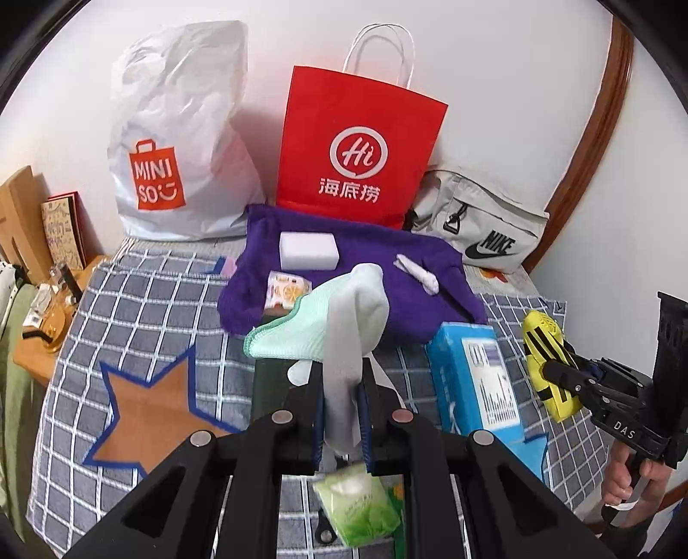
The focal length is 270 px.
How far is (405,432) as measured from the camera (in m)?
0.069

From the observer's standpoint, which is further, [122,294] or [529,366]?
[122,294]

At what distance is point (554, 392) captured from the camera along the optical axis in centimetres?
15.9

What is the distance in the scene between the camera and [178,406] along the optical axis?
215 millimetres

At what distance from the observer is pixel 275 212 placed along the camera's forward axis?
394 mm

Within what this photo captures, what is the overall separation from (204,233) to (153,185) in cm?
11.1

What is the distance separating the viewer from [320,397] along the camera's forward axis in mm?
94

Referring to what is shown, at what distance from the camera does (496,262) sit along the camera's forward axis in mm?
494

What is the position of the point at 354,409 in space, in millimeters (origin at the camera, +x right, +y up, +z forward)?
(6, -47, 106)

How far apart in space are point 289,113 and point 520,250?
52.3cm

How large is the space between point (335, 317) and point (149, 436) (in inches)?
9.37

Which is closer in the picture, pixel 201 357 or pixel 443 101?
pixel 201 357

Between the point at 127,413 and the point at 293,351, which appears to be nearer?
the point at 293,351

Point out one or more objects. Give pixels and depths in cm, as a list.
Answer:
- white roll (420, 272): 39.7 cm
- green wipes pack (357, 507): 17.4 cm
- checked bedspread (151, 308): 27.6 cm
- purple towel (365, 242): 44.3 cm
- mint cloth (287, 331): 13.1 cm
- sponge (309, 250): 36.0 cm

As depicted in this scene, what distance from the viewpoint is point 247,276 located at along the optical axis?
295 mm

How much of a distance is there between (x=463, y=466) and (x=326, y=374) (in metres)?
0.064

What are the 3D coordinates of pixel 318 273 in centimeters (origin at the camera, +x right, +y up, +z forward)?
(-3.0, 3.6, 37.4)

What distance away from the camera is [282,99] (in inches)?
13.89
